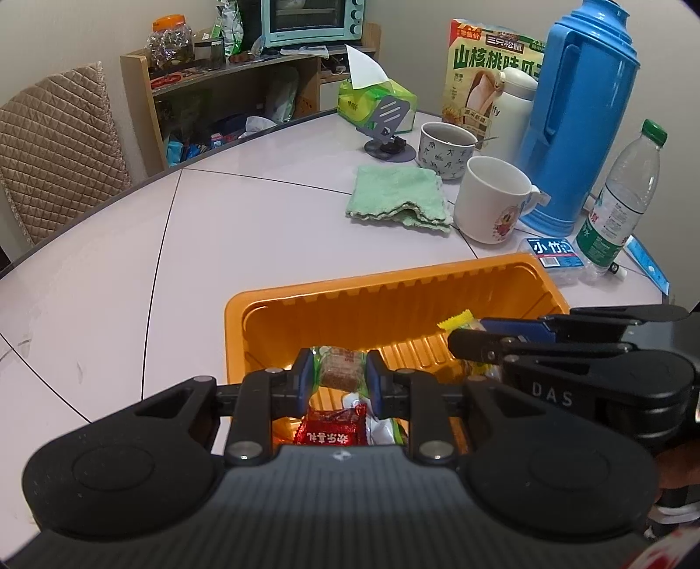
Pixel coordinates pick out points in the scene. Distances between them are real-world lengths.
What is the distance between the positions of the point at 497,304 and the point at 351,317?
14.6cm

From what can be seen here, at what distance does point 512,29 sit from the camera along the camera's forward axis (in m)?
0.669

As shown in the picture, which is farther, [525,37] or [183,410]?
[525,37]

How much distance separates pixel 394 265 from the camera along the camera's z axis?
1.125ft

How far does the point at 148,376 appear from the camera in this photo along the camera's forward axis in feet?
0.787

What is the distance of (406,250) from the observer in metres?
0.359

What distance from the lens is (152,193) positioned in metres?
0.416

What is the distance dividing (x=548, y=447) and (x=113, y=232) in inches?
18.74

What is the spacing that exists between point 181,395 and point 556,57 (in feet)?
1.368

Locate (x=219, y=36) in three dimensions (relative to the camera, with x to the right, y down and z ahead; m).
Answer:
(-0.442, -0.868, 0.877)

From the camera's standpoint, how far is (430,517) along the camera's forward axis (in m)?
0.041

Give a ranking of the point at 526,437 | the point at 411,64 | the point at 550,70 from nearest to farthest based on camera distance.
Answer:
1. the point at 526,437
2. the point at 550,70
3. the point at 411,64

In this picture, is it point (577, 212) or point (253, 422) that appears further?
point (577, 212)

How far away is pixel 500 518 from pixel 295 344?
0.708 ft

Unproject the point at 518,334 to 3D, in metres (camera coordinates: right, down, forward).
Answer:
(0.107, 0.035, 0.176)

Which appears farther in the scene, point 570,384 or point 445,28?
point 445,28

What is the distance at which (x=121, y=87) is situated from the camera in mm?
819

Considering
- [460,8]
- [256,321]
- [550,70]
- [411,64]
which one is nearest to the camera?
[256,321]

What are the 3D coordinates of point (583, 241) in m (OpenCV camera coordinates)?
(0.301, -0.044, 0.323)

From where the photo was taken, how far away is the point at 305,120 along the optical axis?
59.2 cm

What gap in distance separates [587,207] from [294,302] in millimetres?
551

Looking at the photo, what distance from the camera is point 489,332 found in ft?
0.565

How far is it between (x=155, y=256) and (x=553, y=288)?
41.2 cm
